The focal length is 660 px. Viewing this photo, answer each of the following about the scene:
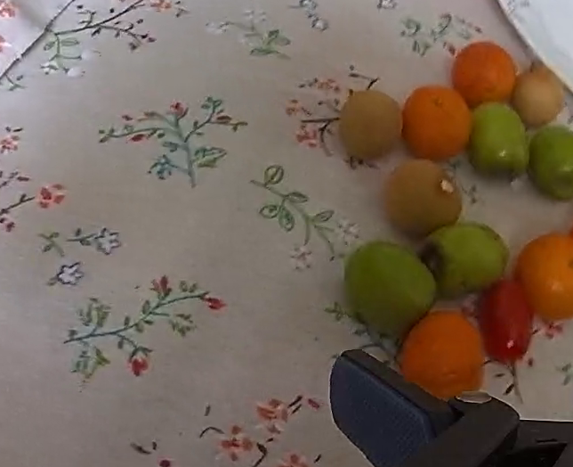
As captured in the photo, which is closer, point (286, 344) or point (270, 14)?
point (286, 344)

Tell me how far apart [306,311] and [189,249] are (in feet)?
0.16

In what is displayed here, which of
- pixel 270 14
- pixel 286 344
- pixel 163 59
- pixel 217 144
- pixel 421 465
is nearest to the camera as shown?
pixel 421 465

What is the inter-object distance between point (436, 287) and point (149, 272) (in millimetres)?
102

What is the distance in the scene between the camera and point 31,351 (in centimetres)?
20.7

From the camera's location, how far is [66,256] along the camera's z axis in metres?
0.23

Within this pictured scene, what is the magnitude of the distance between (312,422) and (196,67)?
0.16m

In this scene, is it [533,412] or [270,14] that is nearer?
[533,412]

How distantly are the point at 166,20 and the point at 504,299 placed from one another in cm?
19.7

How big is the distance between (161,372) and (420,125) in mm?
144

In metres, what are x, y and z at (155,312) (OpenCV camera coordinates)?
(-0.044, 0.027, 0.223)

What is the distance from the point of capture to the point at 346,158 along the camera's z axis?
27.8 centimetres

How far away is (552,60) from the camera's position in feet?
1.05

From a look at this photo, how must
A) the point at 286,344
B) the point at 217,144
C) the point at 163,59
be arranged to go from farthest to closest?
the point at 163,59 → the point at 217,144 → the point at 286,344

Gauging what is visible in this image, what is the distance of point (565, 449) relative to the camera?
0.281ft

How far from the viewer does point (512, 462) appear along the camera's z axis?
3.63 inches

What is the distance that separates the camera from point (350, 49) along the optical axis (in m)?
0.31

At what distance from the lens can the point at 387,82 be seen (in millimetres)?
306

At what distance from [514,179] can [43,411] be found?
218mm

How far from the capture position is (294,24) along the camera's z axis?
0.32 m

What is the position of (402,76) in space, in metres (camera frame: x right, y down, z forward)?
(0.058, -0.073, 0.310)

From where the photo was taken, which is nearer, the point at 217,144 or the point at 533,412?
the point at 533,412

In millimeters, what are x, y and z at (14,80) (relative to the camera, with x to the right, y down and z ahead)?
(-118, -68, 270)
